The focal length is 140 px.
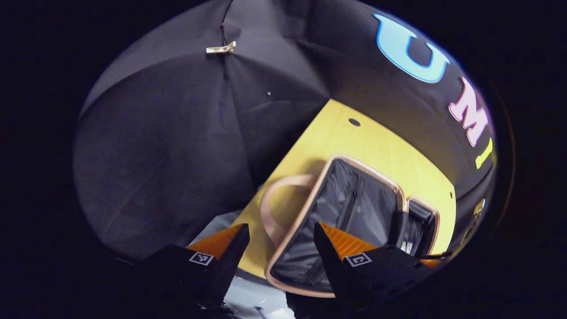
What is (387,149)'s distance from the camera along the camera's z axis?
44.9cm

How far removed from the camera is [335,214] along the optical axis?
0.738ft

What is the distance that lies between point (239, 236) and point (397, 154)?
0.627 m

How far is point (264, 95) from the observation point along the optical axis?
1.444 feet

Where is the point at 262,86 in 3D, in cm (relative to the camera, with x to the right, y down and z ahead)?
(-7.0, -28.9, 40.9)

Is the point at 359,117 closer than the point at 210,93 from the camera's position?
No

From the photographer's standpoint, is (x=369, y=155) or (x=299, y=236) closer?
(x=299, y=236)

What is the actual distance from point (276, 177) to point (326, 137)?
22.7 centimetres

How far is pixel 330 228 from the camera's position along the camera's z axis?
117 mm

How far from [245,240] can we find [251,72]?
0.467 meters

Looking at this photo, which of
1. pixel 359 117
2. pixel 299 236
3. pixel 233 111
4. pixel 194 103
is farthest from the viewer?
pixel 359 117

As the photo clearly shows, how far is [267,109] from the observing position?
19.14 inches

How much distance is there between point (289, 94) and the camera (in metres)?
0.492

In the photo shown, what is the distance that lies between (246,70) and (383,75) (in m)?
0.473

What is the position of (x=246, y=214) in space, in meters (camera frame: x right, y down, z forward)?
(-0.069, 0.113, 0.245)

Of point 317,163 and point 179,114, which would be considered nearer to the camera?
point 179,114

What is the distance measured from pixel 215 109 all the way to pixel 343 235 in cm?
41.0

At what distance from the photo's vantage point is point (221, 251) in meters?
0.074

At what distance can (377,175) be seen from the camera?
0.277 m

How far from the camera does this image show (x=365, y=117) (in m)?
0.545

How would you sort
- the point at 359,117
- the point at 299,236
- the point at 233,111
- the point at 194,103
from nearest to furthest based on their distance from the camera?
1. the point at 299,236
2. the point at 194,103
3. the point at 233,111
4. the point at 359,117

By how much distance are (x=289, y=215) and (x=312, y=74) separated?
548 mm

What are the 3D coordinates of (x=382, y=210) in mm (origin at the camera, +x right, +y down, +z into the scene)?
(212, 119, 234)
